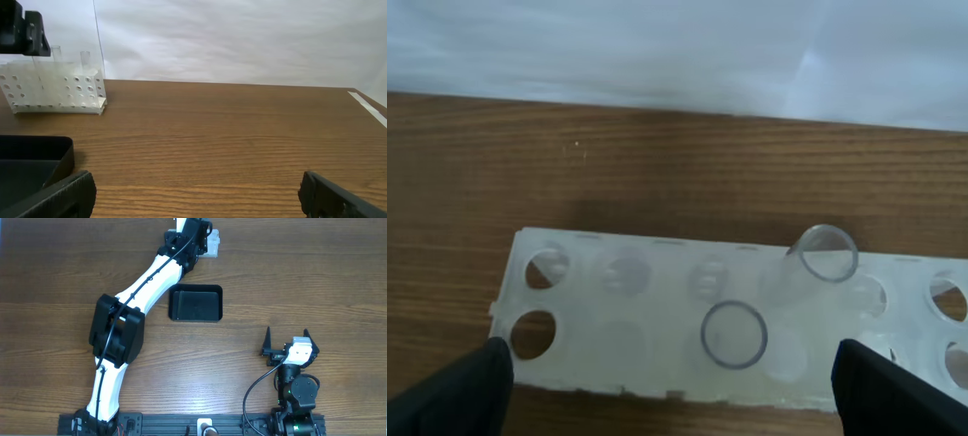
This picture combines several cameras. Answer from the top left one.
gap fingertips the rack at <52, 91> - 45 cm
